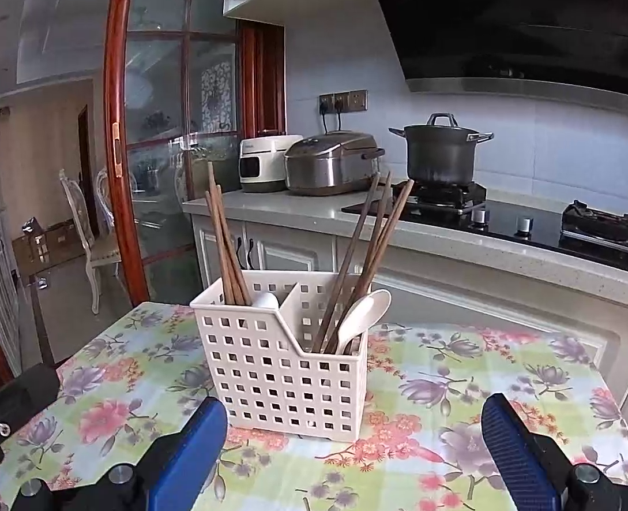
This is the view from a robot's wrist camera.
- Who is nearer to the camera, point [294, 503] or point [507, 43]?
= point [294, 503]
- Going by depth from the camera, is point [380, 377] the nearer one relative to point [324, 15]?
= Yes.
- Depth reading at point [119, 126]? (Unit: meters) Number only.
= 1.20
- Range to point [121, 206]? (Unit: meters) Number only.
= 1.28
